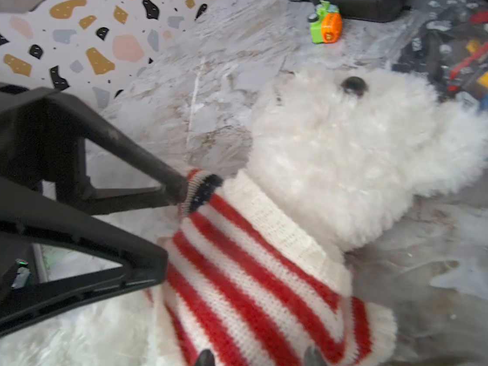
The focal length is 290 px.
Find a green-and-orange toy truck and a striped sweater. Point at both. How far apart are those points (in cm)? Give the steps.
Green-and-orange toy truck: at (324, 20), depth ≈ 35.1 cm
Striped sweater: at (255, 292), depth ≈ 13.3 cm
Offset in the image plane ≈ 25.0 cm
Depth offset = 35.1 - 13.3 = 21.8 cm
Distance = √(offset in the image plane² + depth offset²) = √(25.0² + 21.8²) = 33.2 cm
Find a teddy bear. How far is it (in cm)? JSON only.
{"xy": [359, 143], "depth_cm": 15.7}
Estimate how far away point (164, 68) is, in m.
0.553
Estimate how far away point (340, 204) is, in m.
0.155
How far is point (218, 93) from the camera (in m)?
0.416
